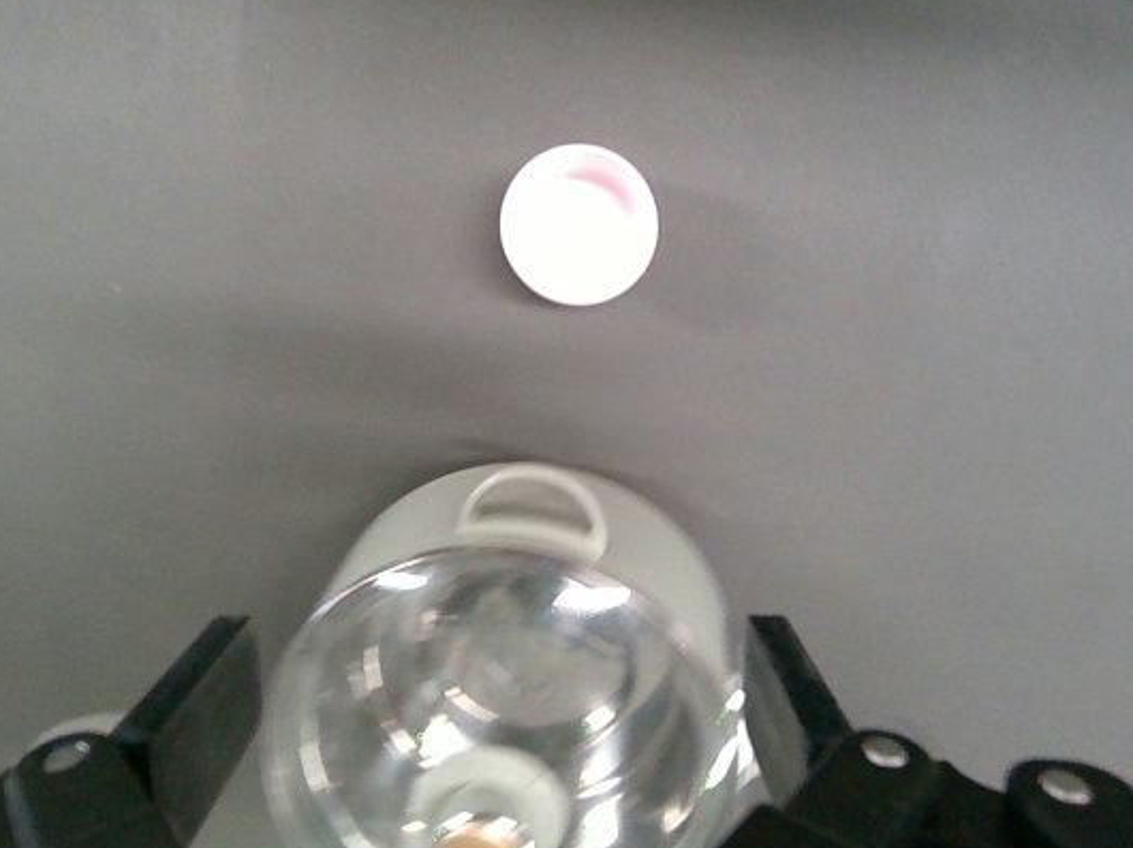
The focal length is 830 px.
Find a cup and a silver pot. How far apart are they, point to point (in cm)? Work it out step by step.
Cup: at (580, 223), depth: about 47.6 cm
Silver pot: at (516, 693), depth: about 52.6 cm
Offset across the image: about 29.4 cm
Depth offset = 52.6 - 47.6 = 5.0 cm
Total distance = sqrt(offset across the image^2 + depth offset^2) = sqrt(29.4^2 + 5.0^2) = 29.8 cm
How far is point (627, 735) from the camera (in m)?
0.49
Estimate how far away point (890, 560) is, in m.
0.51
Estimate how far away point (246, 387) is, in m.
0.52
